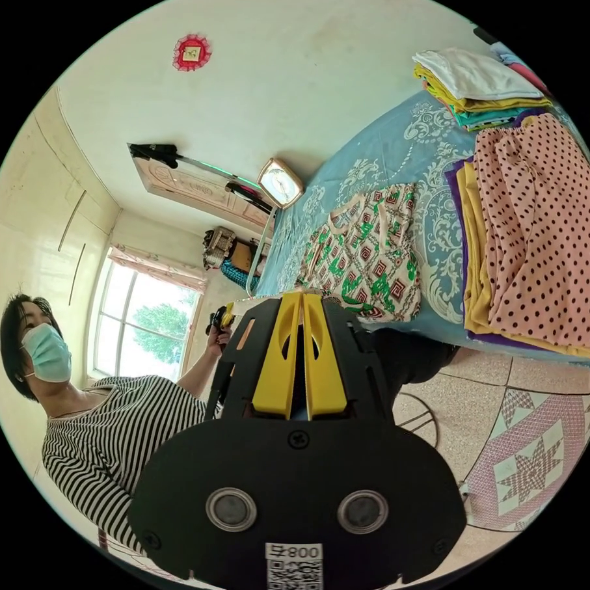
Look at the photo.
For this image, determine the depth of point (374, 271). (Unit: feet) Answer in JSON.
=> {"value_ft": 1.6}
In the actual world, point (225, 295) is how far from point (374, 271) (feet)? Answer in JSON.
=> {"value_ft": 11.8}
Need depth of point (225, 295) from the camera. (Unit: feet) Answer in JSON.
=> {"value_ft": 12.1}
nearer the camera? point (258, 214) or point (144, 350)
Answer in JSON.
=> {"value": "point (258, 214)"}
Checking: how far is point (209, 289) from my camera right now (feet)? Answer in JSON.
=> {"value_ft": 11.6}
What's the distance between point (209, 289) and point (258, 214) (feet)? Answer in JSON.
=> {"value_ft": 6.5}
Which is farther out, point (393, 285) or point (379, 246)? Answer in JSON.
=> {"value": "point (379, 246)"}
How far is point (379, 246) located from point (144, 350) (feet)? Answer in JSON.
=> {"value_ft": 15.0}
